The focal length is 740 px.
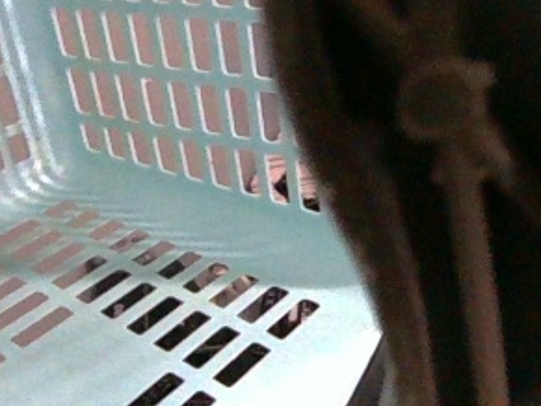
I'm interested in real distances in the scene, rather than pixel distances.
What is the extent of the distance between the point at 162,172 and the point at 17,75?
80 mm

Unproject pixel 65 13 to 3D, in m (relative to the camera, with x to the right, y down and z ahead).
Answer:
(-0.089, -0.083, 0.339)

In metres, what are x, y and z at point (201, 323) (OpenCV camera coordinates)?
(-0.025, 0.045, 0.282)

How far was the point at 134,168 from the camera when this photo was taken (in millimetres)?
356

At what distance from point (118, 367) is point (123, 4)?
14.9 centimetres

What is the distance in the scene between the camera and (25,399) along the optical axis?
0.259m

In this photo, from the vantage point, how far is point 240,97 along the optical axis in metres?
0.311

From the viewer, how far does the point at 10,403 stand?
25.9 cm

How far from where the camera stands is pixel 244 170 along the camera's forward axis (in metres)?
0.326

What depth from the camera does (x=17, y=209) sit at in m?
0.356

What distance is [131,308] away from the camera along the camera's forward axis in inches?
11.39

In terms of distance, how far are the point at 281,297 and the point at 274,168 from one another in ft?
0.191

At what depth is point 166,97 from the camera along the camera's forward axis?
0.324m

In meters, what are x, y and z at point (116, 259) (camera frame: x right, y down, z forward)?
(-0.063, 0.024, 0.317)

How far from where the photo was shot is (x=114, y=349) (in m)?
0.274
